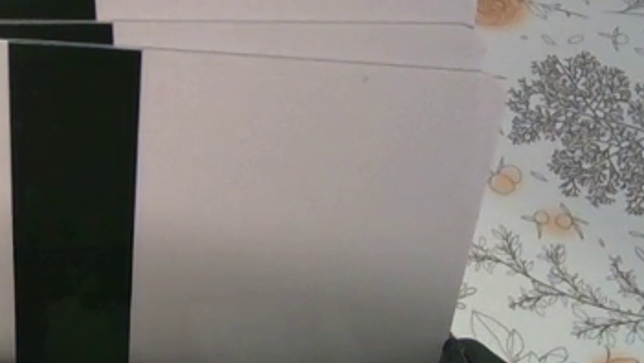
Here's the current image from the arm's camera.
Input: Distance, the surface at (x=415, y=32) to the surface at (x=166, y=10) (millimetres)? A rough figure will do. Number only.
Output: 24
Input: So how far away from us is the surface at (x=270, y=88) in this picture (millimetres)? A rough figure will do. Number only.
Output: 76
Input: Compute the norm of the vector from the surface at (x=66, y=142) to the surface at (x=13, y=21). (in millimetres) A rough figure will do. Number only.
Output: 13
